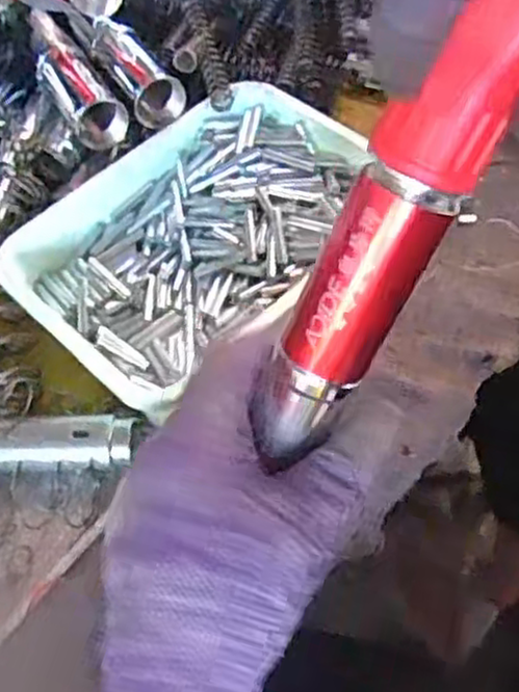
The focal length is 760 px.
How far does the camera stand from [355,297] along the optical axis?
22.0 centimetres

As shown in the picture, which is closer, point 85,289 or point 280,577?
point 280,577

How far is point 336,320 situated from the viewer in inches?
8.82

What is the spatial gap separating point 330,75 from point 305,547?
0.916 ft

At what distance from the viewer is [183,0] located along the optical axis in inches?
16.96

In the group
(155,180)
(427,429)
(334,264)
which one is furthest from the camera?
(155,180)

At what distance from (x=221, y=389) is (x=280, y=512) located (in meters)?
0.05

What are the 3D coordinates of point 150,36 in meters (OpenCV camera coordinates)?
(-0.063, -0.178, 0.440)

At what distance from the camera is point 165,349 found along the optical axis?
35.5 centimetres

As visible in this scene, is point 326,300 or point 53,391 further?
point 53,391

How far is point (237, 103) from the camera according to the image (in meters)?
0.40

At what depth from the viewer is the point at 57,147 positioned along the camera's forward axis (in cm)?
40.7

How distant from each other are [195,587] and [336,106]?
28.4 cm

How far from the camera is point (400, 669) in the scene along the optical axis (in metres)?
0.47

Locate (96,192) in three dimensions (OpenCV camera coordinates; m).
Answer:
(-0.083, -0.077, 0.384)

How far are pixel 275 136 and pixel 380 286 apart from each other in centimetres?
20.0

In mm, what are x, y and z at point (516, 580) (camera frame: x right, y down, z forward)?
(244, 224, 731)

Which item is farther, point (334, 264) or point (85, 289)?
point (85, 289)

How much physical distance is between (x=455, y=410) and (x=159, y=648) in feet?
0.58

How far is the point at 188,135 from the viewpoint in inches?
15.56

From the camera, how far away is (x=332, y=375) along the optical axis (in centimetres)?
23.3

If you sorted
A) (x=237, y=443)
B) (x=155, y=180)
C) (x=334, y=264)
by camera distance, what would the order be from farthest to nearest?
(x=155, y=180) > (x=237, y=443) > (x=334, y=264)

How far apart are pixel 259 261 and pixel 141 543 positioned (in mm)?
168
